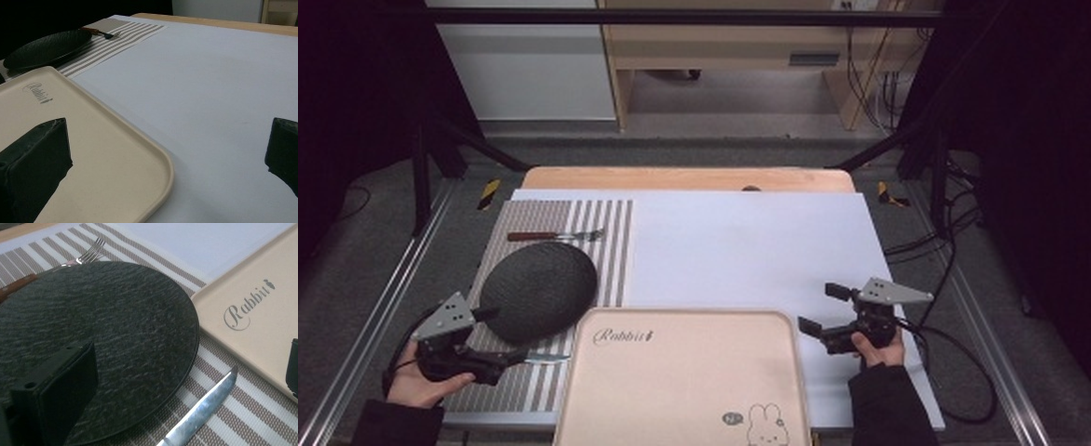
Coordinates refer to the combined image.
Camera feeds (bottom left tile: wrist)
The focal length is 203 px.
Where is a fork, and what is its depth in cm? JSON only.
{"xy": [88, 251], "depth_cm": 30.9}
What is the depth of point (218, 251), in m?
0.313
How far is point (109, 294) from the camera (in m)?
0.236
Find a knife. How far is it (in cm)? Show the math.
Location: (201, 412)
Edge pixels: (194, 404), (209, 418)
Size in the image = sqrt((209 - 194)**2 + (418 - 404)**2) = 21 px
Physical size ~ 1.6 cm
Distance from the camera = focal length * physical size / size in the image = 203 * 1.6 / 21 = 15.5 cm
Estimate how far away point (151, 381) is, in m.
0.169
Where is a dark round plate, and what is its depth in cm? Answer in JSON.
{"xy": [88, 330], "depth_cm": 20.8}
